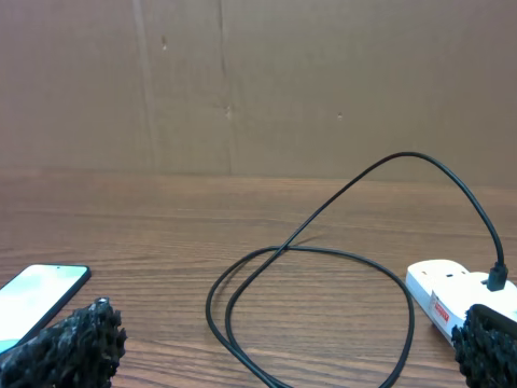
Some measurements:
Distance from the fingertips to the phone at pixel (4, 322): 36.1 centimeters.
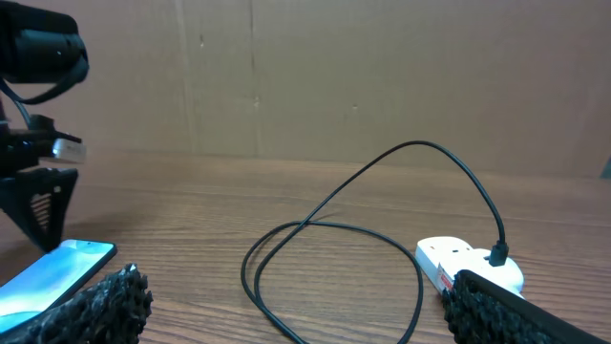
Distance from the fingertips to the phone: 36.1 centimeters.
